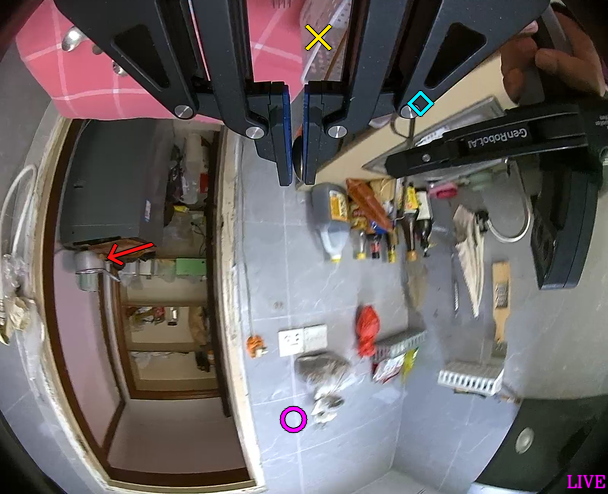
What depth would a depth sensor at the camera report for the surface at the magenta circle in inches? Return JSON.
{"result_in": 25.7}

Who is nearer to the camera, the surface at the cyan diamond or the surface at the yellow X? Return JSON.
{"result": "surface at the cyan diamond"}

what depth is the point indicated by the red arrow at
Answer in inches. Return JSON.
{"result_in": 37.7}

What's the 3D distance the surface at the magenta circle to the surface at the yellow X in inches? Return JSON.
{"result_in": 37.8}

